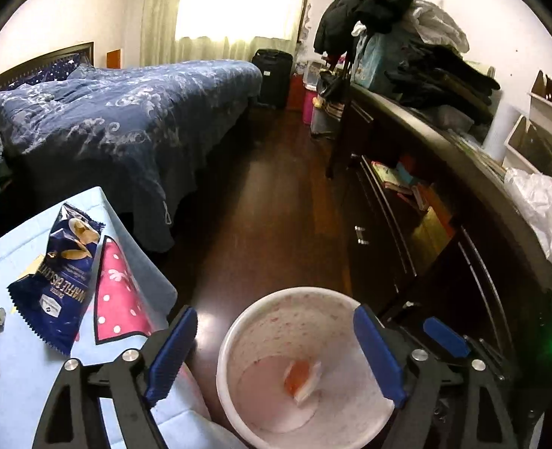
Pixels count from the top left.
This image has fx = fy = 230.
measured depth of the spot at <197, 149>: 32.3 inches.
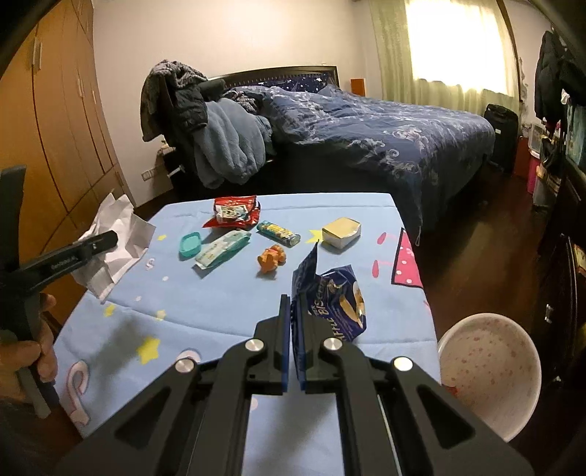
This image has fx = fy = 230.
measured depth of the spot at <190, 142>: 29.2 inches.
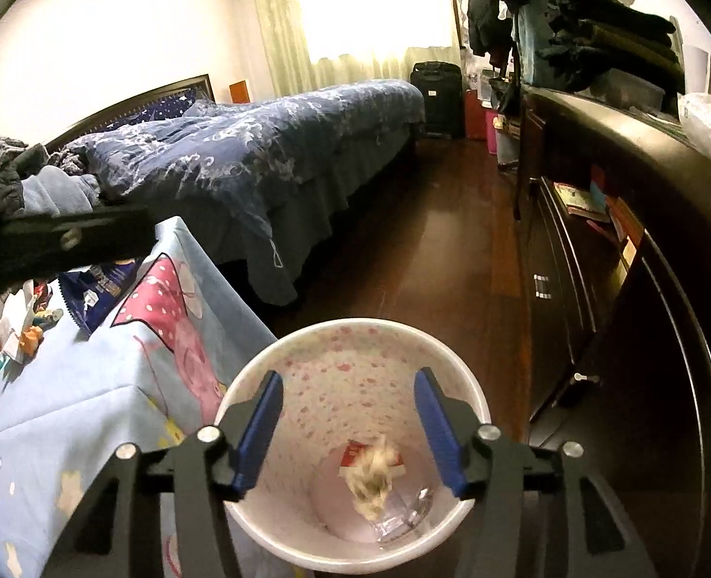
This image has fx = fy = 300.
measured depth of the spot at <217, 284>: 17.8 inches.
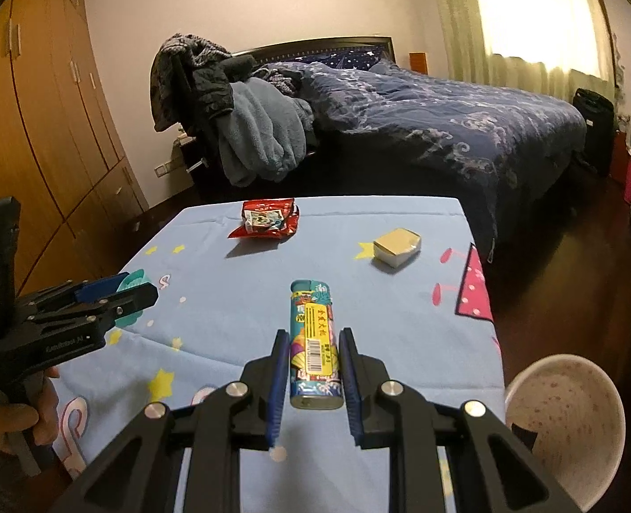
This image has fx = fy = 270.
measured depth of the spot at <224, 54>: 28.4 inches.
